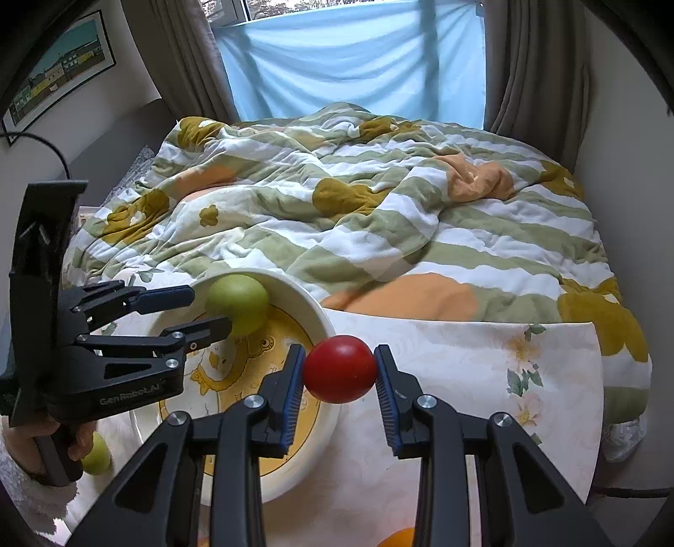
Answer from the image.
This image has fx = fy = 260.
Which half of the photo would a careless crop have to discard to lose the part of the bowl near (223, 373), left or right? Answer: Left
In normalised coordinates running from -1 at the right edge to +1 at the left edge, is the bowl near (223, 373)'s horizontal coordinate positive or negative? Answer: Positive
